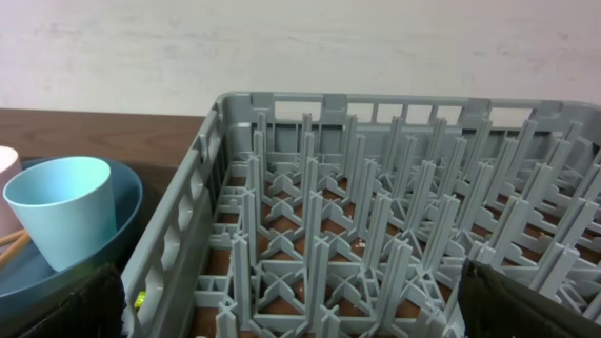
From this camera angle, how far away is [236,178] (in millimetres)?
429

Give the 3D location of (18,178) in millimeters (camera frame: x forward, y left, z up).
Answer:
(261, 227, -8)

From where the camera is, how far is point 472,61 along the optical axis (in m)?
0.543

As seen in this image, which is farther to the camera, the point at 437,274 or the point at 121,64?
the point at 121,64

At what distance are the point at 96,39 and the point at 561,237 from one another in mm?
666

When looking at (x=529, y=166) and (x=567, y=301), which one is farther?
(x=529, y=166)

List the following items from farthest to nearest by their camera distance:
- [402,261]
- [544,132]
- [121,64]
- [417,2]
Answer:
[121,64] → [417,2] → [544,132] → [402,261]

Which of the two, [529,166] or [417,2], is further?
[417,2]

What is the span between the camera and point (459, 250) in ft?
1.062

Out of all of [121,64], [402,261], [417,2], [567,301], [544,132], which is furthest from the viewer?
[121,64]

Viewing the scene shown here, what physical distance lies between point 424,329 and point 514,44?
479 mm

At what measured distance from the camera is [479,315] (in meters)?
0.081

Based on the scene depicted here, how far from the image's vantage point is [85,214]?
253mm

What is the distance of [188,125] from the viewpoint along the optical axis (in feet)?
1.867

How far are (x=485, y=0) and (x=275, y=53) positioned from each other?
0.316 m

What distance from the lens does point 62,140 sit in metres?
0.507

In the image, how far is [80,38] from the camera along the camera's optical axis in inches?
21.23

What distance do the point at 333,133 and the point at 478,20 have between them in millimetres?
290

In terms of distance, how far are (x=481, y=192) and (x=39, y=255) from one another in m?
0.416

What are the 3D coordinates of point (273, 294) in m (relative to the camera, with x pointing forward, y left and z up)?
(0.271, 0.022, -0.100)

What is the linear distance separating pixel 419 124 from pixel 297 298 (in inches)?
10.36

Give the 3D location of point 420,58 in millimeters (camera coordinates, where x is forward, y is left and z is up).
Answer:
(542, -187, 173)

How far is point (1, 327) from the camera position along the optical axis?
2.38 inches
